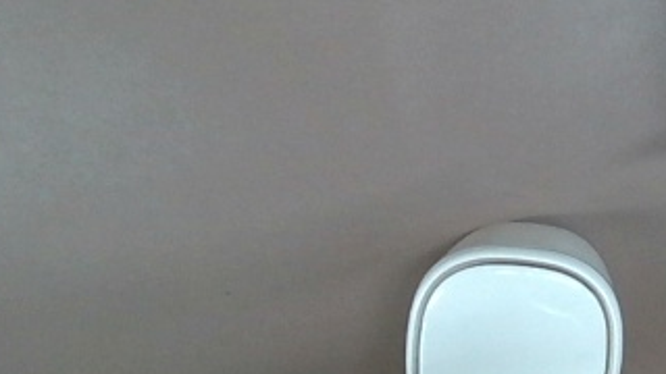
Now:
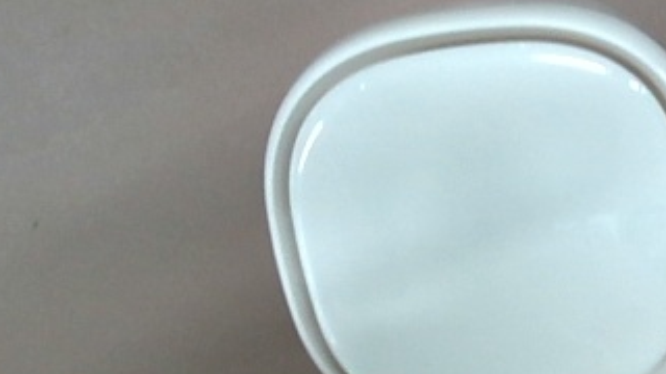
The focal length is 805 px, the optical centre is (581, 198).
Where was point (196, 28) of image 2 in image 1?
[359, 203]
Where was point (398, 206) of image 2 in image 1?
[469, 330]
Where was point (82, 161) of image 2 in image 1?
[269, 260]
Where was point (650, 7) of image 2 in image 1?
[609, 245]
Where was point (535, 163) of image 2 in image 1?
[537, 323]
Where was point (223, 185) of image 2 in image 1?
[346, 291]
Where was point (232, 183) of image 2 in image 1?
[351, 291]
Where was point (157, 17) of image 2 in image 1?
[339, 193]
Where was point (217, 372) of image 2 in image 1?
out of view
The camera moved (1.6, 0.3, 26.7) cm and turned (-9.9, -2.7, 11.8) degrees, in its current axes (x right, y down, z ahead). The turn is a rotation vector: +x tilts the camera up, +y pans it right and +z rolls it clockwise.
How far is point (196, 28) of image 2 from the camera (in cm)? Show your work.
Same point in image 1: (359, 203)
Lens distortion: small
Corrected for the turn = (359, 203) rotated by (9.9, 2.7, -11.8) degrees = (389, 106)
Parallax in x = 389 - 196 = 193 px
Pixels from centre = 389 - 581 = -192 px
Depth = (focal length · move right - pixels from centre · move ahead) / parallax = (805 · 1.6 - (-192) · 26.7) / 193 = (1288 - (-5126.4)) / 193 = 6414.4 / 193 = 33.2 cm
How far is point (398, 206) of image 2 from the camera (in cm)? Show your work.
Same point in image 1: (469, 330)
Lens distortion: small
Corrected for the turn = (469, 330) rotated by (9.9, 2.7, -11.8) degrees = (523, 206)
Parallax in x = 523 - 398 = 125 px
Pixels from centre = 523 - 581 = -58 px
Depth = (focal length · move right - pixels from centre · move ahead) / parallax = (805 · 1.6 - (-58) · 26.7) / 125 = (1288 - (-1548.6)) / 125 = 2836.6 / 125 = 22.7 cm
